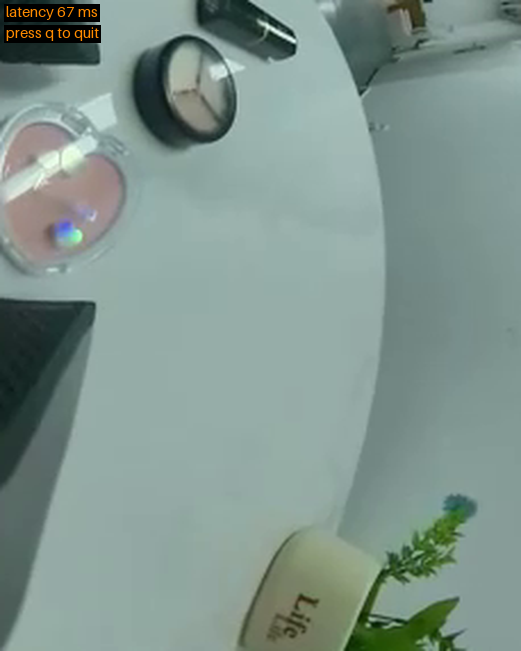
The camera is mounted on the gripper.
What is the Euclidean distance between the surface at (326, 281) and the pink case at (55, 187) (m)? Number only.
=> 0.24
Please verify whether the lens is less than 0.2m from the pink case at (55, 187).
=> Yes
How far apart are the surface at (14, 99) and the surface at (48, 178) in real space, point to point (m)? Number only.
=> 0.03
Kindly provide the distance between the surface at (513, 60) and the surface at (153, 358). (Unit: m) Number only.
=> 3.28
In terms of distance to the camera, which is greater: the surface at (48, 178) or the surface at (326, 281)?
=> surface at (326, 281)
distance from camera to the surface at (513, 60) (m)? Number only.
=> 1.78
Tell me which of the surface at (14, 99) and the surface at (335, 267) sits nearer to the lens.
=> surface at (14, 99)
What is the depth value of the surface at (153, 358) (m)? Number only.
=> 0.16
